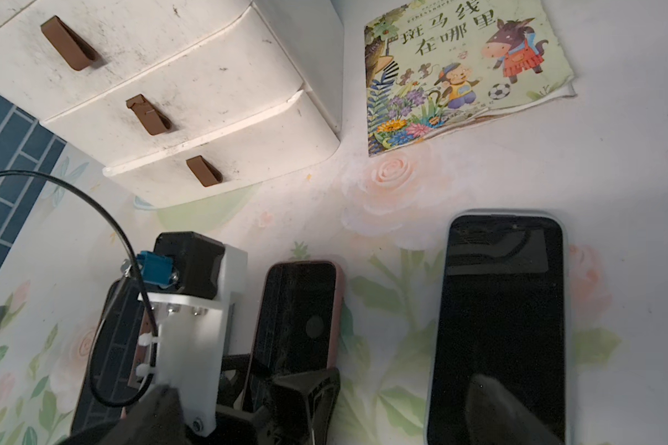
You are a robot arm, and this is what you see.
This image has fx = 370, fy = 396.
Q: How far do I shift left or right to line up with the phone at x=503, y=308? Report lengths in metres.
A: right 0.12 metres
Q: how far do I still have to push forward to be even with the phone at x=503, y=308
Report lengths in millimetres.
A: about 117 millimetres
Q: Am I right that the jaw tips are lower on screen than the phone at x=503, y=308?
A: yes
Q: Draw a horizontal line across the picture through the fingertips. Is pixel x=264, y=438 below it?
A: yes
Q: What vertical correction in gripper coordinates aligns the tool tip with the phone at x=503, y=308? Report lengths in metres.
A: down 0.08 metres
